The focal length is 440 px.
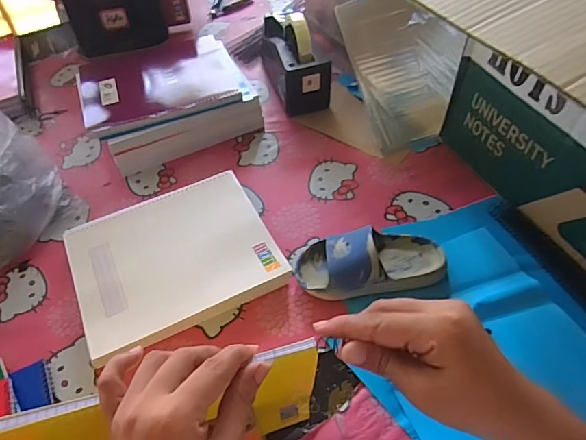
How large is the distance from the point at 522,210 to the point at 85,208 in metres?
0.614

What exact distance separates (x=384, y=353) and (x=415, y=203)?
1.308 feet

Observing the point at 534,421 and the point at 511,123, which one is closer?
the point at 534,421

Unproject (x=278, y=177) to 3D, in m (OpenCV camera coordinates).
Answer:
(-0.024, -0.066, 0.688)

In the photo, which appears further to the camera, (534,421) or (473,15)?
(473,15)

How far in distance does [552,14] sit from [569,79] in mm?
88

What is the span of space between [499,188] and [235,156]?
38.7cm

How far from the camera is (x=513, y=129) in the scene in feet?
1.890

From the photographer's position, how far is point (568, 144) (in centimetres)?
51.0

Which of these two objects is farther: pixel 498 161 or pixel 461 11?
pixel 498 161

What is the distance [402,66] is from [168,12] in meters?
0.532

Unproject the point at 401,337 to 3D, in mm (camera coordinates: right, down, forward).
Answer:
(64, 70, 273)

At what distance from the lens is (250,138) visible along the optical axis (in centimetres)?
74.7

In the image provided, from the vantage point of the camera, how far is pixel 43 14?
1491 millimetres

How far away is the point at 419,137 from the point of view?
72.3 cm

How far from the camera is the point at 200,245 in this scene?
1.886 feet

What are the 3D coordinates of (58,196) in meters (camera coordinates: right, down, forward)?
(-0.351, -0.035, 0.638)

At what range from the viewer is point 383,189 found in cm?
66.5

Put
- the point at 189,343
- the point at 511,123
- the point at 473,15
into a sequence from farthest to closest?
1. the point at 511,123
2. the point at 189,343
3. the point at 473,15

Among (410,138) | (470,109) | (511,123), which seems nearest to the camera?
(511,123)

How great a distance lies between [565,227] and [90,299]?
57.5 cm

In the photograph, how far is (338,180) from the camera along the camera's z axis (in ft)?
2.220

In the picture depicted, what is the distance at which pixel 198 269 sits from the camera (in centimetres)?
55.6
